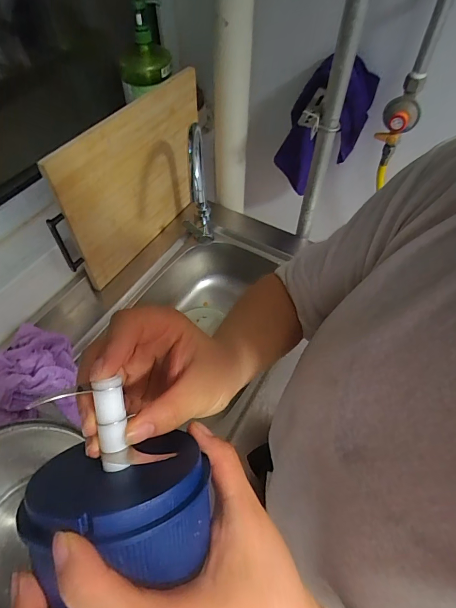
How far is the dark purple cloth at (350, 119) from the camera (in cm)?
75.5
